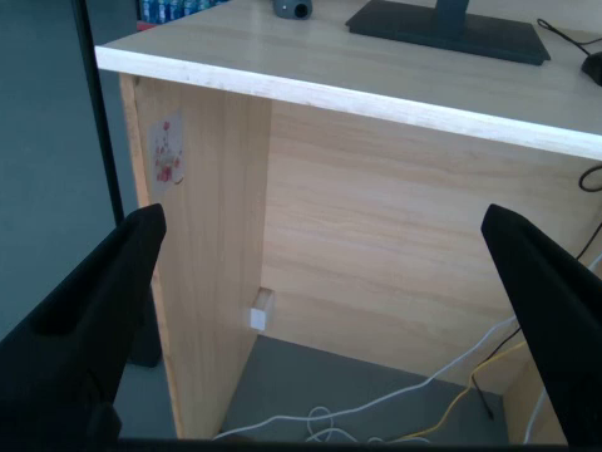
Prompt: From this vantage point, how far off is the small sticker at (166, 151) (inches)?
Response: The camera is 18.6 inches from the small sticker at (166, 151).

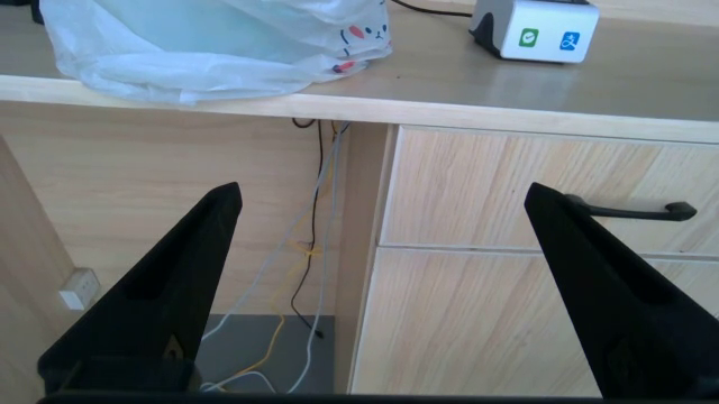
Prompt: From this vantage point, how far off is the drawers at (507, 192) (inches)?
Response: The camera is 13.1 inches from the drawers at (507, 192).

